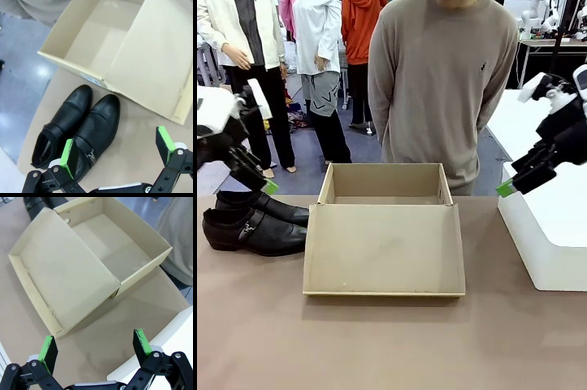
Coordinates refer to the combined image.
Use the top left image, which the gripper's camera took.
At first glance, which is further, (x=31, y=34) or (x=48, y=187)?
(x=31, y=34)

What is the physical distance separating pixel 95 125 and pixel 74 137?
2.42 inches

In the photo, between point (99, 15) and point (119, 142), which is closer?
point (119, 142)

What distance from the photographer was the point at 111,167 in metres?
0.380

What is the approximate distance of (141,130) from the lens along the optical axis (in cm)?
37.4

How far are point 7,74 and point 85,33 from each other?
192.3 centimetres

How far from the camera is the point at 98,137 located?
350 millimetres

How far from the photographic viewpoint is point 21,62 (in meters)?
1.825

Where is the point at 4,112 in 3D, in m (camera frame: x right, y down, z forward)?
(-1.326, 0.225, 1.805)

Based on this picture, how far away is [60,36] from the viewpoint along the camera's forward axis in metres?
0.415

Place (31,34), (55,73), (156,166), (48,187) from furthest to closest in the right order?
(31,34) → (55,73) → (156,166) → (48,187)

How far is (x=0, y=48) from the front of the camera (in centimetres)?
211.4

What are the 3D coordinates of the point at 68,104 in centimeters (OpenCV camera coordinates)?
(-7.7, 2.3, 39.8)

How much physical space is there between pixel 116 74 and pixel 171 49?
16.4 centimetres

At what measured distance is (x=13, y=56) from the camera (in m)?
1.916

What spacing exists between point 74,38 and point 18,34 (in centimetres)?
207.3

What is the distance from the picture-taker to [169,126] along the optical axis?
35.2 cm
